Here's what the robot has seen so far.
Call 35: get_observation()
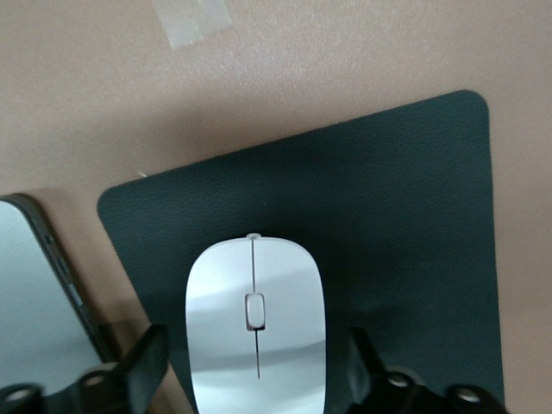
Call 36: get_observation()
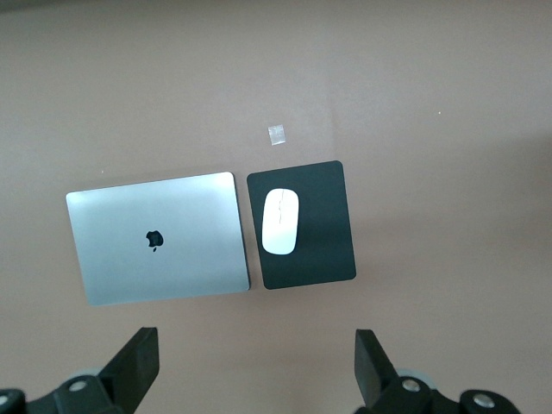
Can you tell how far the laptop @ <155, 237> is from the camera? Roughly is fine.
588 mm

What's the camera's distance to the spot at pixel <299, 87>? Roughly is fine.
547 mm

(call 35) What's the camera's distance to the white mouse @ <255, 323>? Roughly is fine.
138 mm

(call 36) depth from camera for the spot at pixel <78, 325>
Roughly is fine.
632 mm

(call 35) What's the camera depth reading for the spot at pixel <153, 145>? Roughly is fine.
131 mm

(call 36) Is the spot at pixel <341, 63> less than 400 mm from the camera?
no

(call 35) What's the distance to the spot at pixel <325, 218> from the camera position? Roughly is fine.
143 mm

